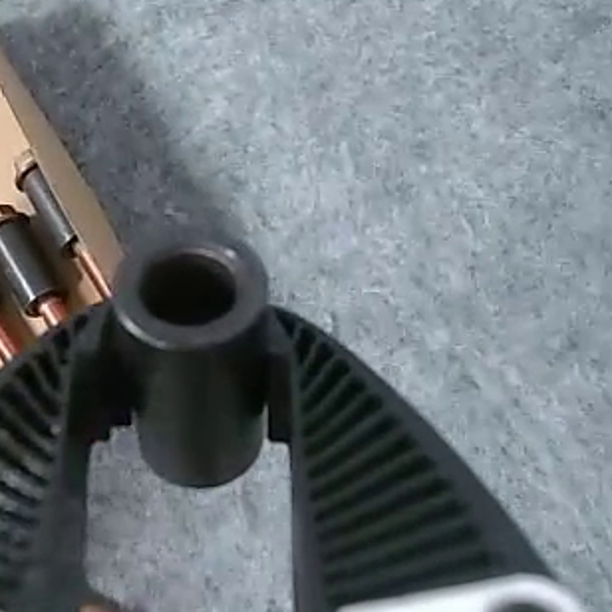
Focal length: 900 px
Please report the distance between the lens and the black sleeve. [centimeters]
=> approximately 12.1 cm
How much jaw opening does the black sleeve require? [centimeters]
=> approximately 2.0 cm
